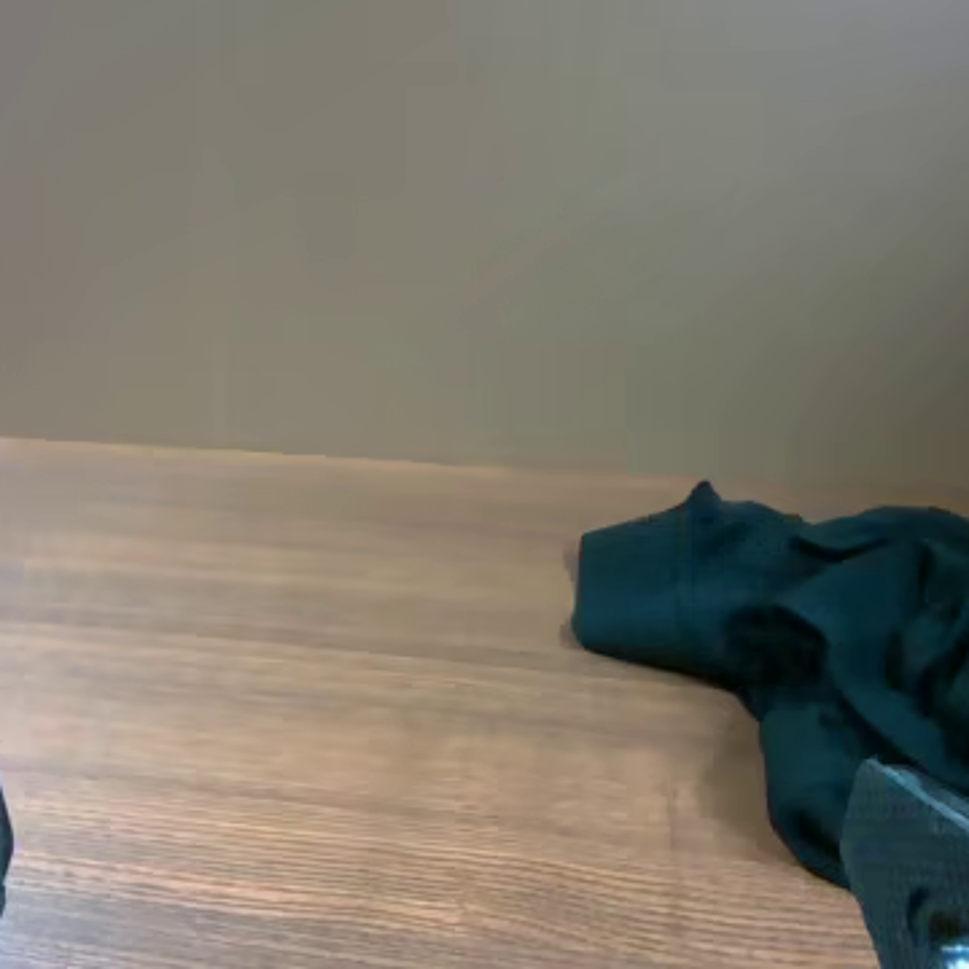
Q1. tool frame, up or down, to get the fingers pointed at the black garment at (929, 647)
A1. down

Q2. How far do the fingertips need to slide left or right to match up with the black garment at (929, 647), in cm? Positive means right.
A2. 19.4

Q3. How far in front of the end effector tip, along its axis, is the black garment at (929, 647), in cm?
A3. 22.2

